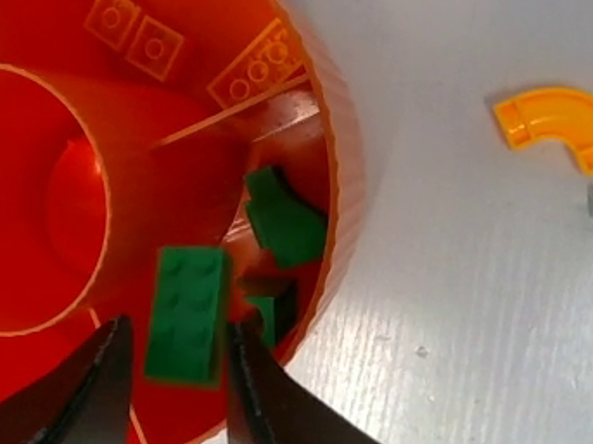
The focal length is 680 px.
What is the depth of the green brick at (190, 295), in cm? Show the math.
True size: about 3.1 cm
Edge pixels: (178, 383), (198, 245)
Apparent size = sqrt((198 - 178)^2 + (383 - 245)^2) = 139 px
Distance = focal length * true size / apparent size = 680 * 3.1 / 139 = 15.2 cm
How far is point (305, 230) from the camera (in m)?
0.201
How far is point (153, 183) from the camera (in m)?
0.159
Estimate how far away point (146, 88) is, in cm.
19.9
